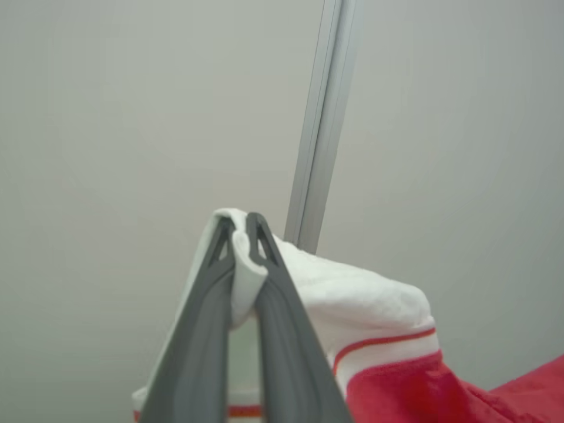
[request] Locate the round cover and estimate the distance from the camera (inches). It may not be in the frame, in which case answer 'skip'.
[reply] skip
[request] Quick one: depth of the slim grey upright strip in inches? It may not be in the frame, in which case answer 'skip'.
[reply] 19.0
